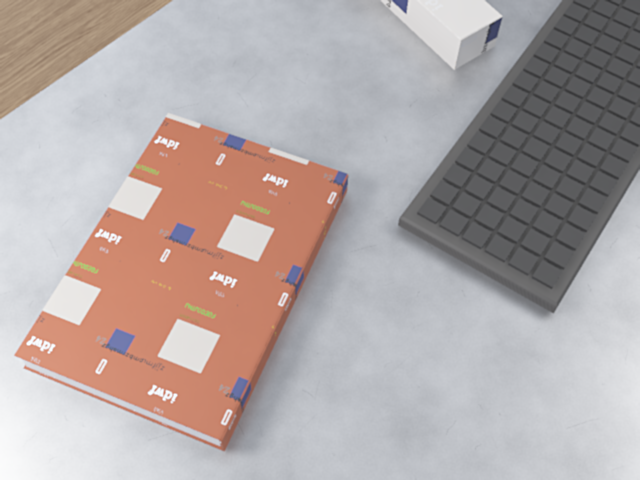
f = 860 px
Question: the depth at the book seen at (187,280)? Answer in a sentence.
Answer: It's about 59.6 centimetres away.

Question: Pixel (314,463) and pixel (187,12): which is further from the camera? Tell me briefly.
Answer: Pixel (187,12), I'd say.

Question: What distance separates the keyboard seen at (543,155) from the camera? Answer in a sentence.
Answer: That's 66.2 centimetres.

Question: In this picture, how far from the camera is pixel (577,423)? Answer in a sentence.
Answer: It's about 57.1 centimetres away.

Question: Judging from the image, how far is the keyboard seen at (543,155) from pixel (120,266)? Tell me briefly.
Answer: Just about 32.9 centimetres.

